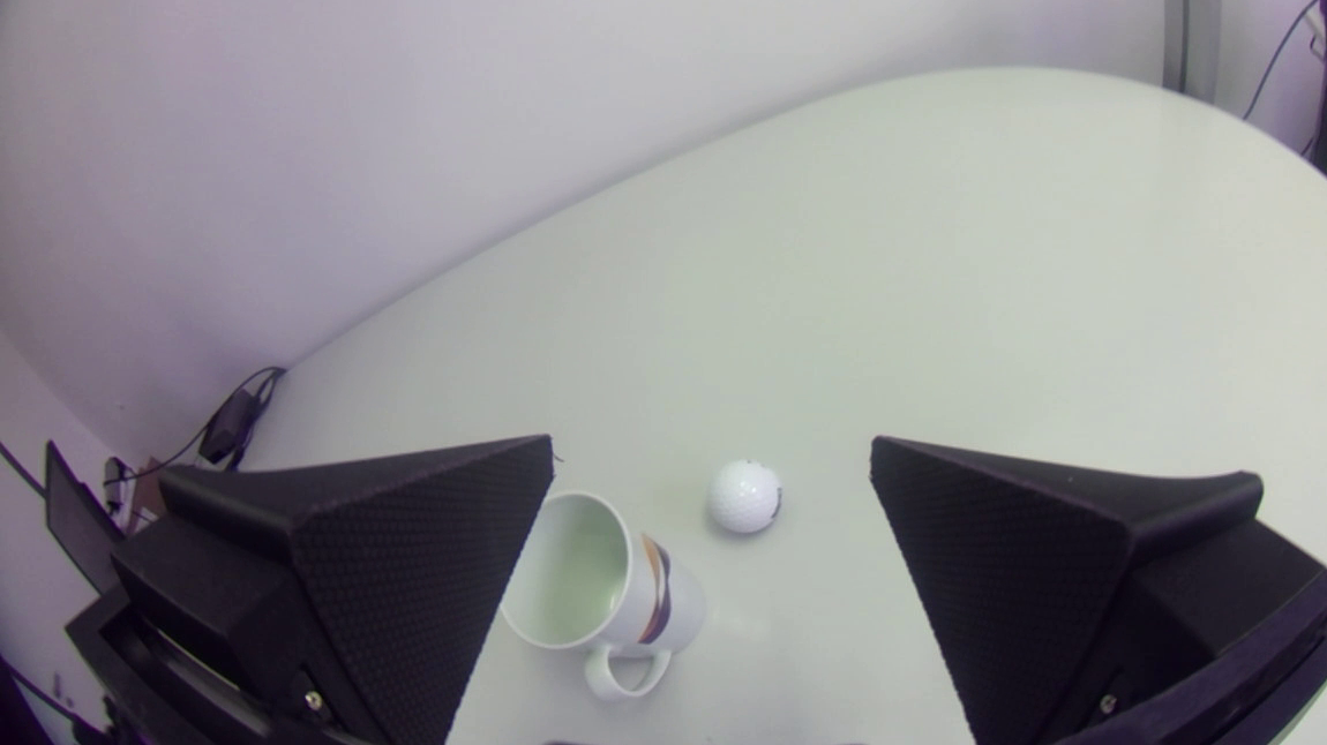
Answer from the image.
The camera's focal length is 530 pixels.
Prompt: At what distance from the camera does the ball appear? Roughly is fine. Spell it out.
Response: twenty-eight centimetres

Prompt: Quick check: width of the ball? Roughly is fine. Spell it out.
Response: four centimetres

